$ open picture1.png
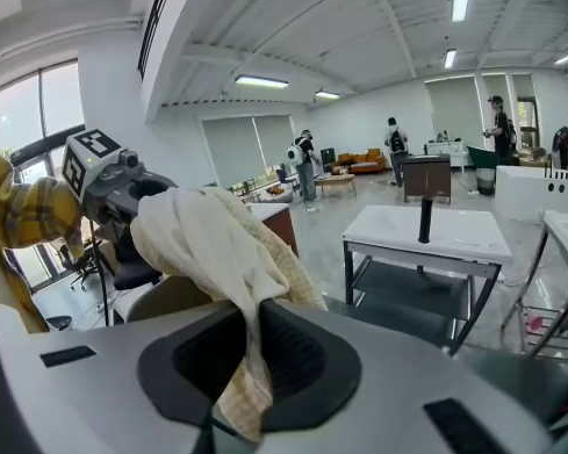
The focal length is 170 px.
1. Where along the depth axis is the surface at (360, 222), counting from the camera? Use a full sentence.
The camera sees the surface at (360, 222) at a depth of 0.90 m.
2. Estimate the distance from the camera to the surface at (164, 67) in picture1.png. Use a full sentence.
Relative to the camera, the surface at (164, 67) in picture1.png sits at a depth of 1.27 m.
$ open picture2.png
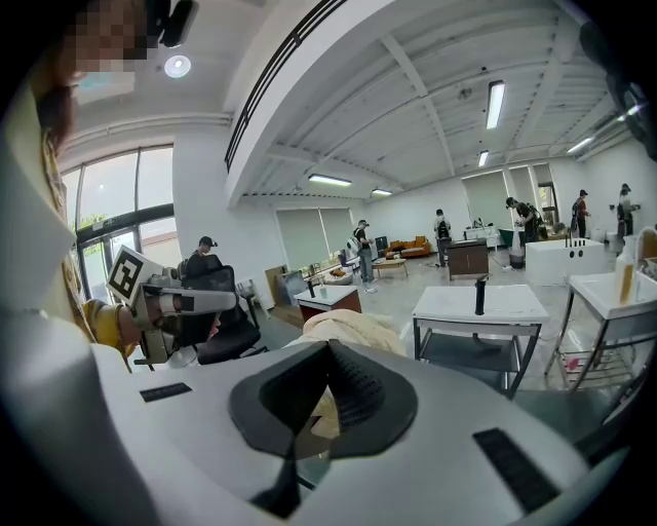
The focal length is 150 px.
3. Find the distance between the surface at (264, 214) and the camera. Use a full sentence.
Seen from the camera, the surface at (264, 214) lies at a depth of 3.68 m.
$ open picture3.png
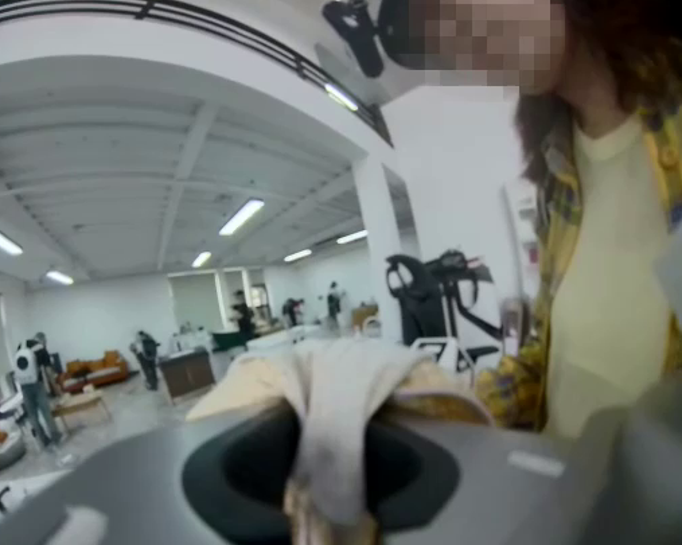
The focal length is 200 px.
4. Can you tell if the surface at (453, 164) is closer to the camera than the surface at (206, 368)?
yes
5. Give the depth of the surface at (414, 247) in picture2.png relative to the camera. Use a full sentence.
The surface at (414, 247) in picture2.png sits 5.36 m from the camera.
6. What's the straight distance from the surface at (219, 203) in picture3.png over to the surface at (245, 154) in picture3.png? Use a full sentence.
distance from the surface at (219, 203) in picture3.png to the surface at (245, 154) in picture3.png is roughly 1.14 m
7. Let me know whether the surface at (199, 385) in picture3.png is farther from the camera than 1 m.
yes
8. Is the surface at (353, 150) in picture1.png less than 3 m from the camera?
no
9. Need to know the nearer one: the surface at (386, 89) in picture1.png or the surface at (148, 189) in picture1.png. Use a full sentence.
Looking at the surface at (386, 89) in picture1.png and the surface at (148, 189) in picture1.png, the camera sits closer to the surface at (148, 189) in picture1.png.
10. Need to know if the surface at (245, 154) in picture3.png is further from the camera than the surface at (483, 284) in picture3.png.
yes
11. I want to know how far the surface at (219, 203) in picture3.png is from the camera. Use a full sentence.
The surface at (219, 203) in picture3.png is at a depth of 2.62 m.
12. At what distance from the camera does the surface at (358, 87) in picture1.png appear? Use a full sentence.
The surface at (358, 87) in picture1.png sits 4.23 m from the camera.
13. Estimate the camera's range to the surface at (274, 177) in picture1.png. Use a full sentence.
The picture puts the surface at (274, 177) in picture1.png at a depth of 5.20 m.
